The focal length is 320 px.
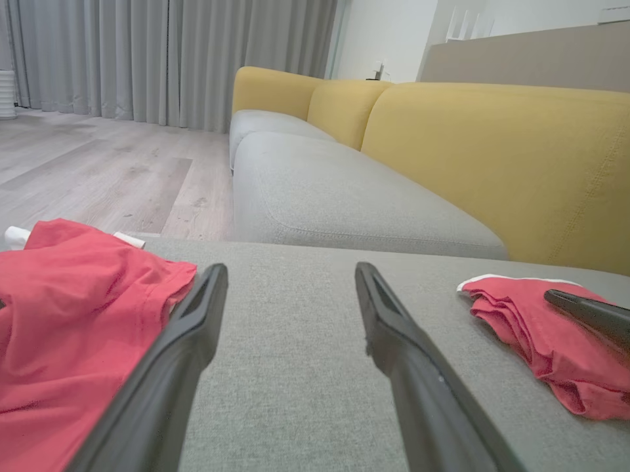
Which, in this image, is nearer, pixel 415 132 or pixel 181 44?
pixel 415 132

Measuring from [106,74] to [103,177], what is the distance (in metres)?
2.11

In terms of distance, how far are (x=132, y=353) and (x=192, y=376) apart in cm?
15.7

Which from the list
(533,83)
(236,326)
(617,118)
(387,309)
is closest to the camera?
(387,309)

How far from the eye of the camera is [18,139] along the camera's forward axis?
1.89m

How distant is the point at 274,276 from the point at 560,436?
249 millimetres

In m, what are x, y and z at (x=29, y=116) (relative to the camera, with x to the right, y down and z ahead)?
(-2.481, -1.054, 2.571)

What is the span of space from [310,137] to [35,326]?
1397mm

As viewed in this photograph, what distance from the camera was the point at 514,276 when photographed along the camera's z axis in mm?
446

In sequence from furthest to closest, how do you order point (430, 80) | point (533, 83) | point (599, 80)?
1. point (430, 80)
2. point (533, 83)
3. point (599, 80)

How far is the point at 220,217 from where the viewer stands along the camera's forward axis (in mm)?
1372

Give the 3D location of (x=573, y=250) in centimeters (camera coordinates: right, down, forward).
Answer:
(53.7, 3.0, 68.8)

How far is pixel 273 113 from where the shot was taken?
2.36 metres

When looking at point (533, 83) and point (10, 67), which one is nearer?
point (533, 83)

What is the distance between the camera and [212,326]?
0.264ft

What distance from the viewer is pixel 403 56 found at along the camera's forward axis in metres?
1.95

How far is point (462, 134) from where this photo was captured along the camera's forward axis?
38.30 inches

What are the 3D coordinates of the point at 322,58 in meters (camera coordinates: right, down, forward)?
(0.076, -1.865, 3.428)

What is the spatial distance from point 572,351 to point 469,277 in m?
0.17

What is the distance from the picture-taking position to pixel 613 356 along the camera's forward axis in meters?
0.24

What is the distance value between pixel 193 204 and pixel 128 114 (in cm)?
241.6

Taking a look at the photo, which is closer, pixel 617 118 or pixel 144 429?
pixel 144 429

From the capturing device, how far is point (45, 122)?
2.47 m
